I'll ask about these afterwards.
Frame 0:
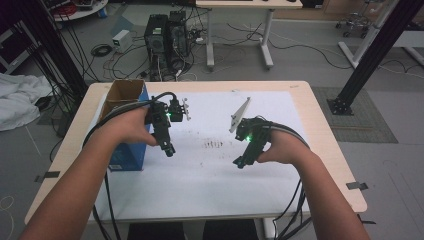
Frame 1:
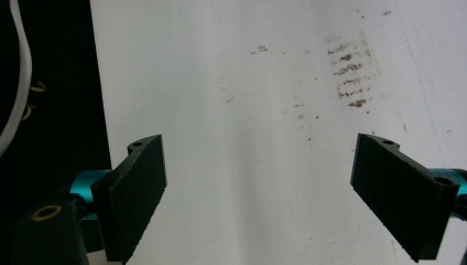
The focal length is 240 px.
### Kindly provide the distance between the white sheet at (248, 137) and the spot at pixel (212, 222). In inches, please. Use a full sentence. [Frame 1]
In the real scene, the white sheet at (248, 137) and the spot at pixel (212, 222) are separated by 3.3 in, point to point.

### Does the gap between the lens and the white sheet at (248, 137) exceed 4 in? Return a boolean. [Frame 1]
true

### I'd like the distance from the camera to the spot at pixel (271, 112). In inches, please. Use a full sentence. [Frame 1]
The distance from the camera to the spot at pixel (271, 112) is 8.8 in.

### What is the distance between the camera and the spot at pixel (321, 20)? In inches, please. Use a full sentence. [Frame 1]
Measured from the camera, the spot at pixel (321, 20) is 9.0 in away.

